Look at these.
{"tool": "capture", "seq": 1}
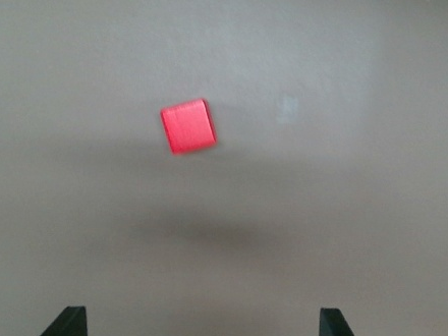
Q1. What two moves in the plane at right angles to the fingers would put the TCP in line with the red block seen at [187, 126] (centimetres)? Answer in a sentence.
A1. The offset is 3.4 cm left and 8.4 cm up.

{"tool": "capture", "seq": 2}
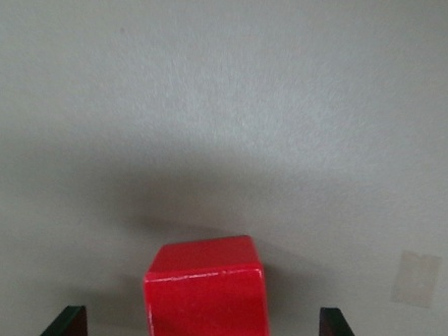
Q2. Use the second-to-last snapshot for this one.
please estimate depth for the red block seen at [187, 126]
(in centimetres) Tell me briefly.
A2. Estimated at 41.8 cm.

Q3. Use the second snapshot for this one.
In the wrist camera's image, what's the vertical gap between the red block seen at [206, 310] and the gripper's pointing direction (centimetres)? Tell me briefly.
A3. 0.3 cm up.

